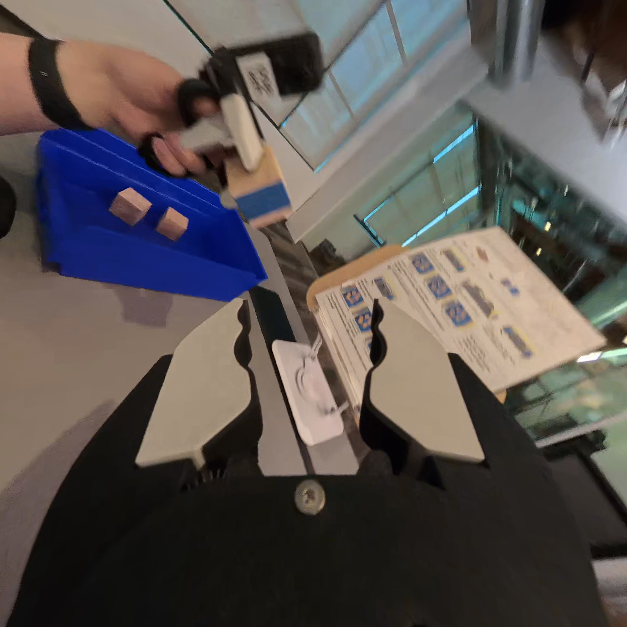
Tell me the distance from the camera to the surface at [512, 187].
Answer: about 3733 mm
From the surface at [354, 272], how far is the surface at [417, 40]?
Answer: about 3516 mm
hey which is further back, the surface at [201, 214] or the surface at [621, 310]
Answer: the surface at [621, 310]
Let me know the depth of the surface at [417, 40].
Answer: about 2636 mm
